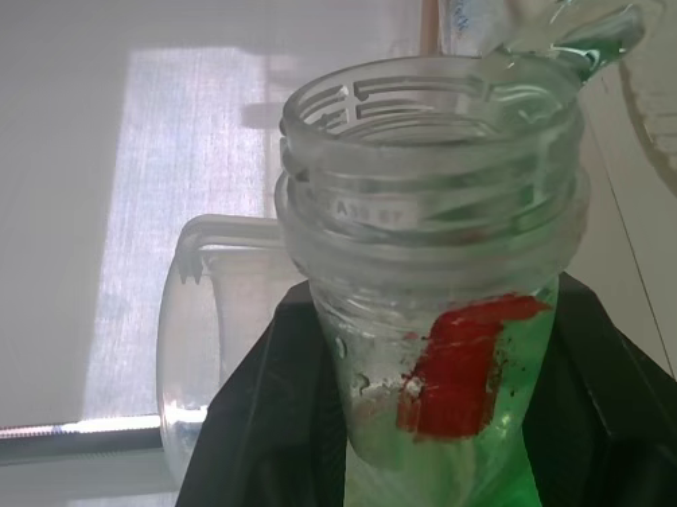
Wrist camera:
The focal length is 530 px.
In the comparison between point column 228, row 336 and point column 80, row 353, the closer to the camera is point column 228, row 336.
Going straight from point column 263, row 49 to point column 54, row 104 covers 352 mm.
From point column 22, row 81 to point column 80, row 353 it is 464 mm.
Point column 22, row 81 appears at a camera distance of 879 mm.
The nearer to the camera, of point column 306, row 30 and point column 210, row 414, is point column 210, row 414.
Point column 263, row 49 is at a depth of 910 mm.
